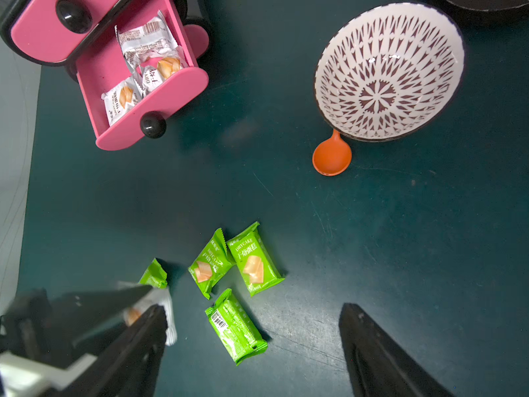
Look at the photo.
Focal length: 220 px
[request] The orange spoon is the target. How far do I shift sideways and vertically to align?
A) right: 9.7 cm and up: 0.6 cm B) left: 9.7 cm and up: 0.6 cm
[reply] A
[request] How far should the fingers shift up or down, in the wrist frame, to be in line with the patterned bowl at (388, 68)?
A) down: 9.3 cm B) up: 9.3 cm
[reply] B
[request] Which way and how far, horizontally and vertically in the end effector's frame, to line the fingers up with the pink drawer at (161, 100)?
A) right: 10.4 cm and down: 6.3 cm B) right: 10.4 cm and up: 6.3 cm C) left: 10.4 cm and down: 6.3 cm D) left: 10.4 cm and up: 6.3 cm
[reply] D
